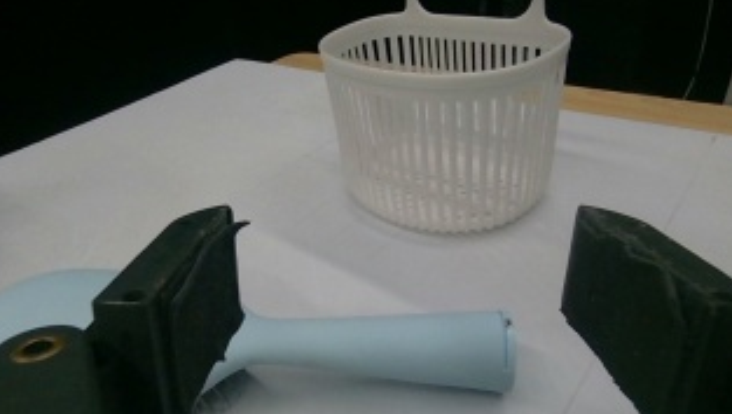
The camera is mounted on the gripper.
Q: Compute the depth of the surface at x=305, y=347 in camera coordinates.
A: Looks like 19.0 cm.
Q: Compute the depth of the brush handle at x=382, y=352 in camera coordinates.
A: Looks like 18.7 cm.
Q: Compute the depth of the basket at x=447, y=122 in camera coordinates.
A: Looks like 23.5 cm.
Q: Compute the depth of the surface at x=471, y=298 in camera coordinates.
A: Looks like 23.9 cm.
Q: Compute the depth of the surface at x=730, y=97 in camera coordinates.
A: Looks like 137.5 cm.
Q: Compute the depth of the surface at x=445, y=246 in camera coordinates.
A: Looks like 27.3 cm.
